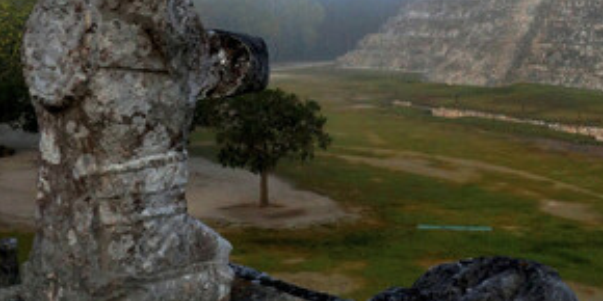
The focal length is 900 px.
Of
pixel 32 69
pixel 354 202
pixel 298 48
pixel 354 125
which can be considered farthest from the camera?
pixel 298 48

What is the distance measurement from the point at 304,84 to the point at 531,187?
97.3 ft

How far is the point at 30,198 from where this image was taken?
20660 millimetres

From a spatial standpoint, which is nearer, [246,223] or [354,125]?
[246,223]

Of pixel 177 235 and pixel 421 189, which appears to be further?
pixel 421 189

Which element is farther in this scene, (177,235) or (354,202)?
(354,202)

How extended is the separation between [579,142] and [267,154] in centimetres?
1335

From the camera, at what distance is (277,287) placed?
4491 millimetres

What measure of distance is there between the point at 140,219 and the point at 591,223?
52.6 feet

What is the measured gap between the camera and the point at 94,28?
327cm

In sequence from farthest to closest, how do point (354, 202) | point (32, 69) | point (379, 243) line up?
point (354, 202) → point (379, 243) → point (32, 69)

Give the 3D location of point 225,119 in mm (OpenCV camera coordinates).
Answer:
(-1712, -709, 20316)

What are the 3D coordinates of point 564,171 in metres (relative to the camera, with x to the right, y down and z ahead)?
(6.94, 0.55, 23.66)

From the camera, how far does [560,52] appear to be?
50.1 metres

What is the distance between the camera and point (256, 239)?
16905 mm

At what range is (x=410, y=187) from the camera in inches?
849

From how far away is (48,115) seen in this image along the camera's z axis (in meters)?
3.41

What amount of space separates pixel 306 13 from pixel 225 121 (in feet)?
176

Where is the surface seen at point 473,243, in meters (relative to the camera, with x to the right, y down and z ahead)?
(3.12, 1.69, 16.39)

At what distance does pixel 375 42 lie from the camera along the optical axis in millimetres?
62868

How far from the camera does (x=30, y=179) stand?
2305 centimetres

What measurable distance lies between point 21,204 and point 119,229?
57.6 ft

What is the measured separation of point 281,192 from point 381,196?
2.33 metres
